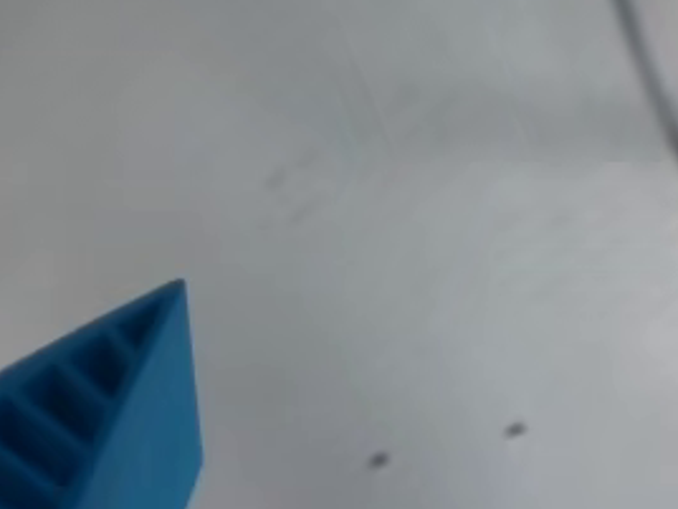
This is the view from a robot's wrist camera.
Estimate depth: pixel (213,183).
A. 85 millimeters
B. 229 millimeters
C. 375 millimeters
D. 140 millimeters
C
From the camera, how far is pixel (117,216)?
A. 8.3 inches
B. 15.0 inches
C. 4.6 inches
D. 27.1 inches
B
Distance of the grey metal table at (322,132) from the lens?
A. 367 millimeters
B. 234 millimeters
A
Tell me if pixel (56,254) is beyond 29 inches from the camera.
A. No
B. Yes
A
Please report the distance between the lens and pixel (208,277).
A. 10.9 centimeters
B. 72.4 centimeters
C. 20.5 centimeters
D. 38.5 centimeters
D
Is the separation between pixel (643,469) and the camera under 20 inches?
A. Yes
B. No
A
